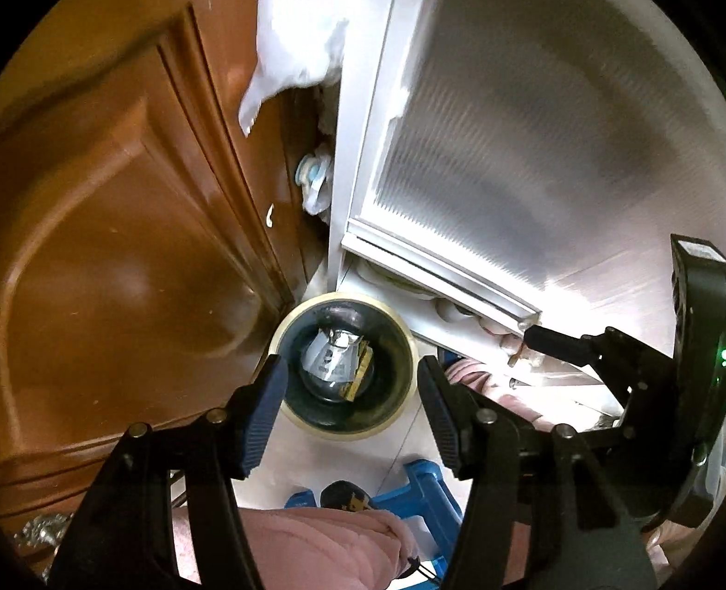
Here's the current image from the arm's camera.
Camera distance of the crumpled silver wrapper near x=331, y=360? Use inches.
22.8 inches

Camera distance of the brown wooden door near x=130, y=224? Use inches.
3.9 inches

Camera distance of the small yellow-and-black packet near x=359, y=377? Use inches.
23.2 inches

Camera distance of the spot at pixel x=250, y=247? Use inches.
9.5 inches

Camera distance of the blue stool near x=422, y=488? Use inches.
18.1 inches

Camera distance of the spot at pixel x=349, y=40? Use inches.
3.5 inches

